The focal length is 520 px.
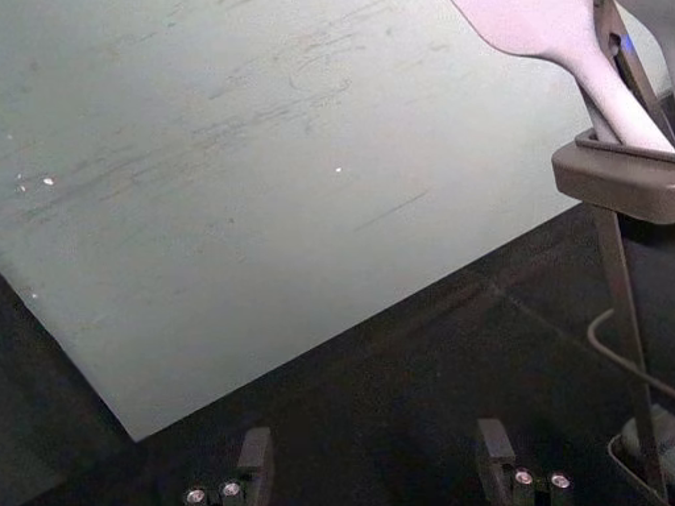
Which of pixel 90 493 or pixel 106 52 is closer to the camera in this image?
pixel 90 493

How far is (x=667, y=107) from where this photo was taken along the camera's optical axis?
16.8cm

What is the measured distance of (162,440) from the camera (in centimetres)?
42.0

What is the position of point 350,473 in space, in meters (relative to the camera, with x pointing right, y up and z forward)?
(0.008, -0.134, 0.317)

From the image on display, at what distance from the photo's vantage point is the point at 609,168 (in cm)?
15.5

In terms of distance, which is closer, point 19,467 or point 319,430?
point 319,430

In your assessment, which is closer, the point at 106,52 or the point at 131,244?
the point at 106,52

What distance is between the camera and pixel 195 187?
2.095ft

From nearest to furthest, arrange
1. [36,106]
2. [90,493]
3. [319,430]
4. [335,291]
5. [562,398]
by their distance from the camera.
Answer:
1. [562,398]
2. [319,430]
3. [90,493]
4. [36,106]
5. [335,291]

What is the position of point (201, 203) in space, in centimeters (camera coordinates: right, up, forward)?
(-16.8, 6.1, 64.6)

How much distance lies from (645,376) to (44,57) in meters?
0.61

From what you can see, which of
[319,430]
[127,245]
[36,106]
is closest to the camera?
[319,430]

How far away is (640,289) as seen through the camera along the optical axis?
17.4cm

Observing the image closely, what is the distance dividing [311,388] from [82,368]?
0.41 metres

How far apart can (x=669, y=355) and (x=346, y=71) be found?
54.8 cm

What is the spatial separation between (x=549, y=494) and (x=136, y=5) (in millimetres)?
603

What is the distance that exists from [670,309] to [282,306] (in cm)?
59.0

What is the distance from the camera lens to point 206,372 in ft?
2.36

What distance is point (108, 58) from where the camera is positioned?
56.6cm

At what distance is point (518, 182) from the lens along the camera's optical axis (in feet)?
2.55

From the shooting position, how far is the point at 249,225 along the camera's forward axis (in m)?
0.67

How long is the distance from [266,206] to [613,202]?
548mm

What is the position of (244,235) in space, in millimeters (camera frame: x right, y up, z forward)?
(-120, 23, 676)
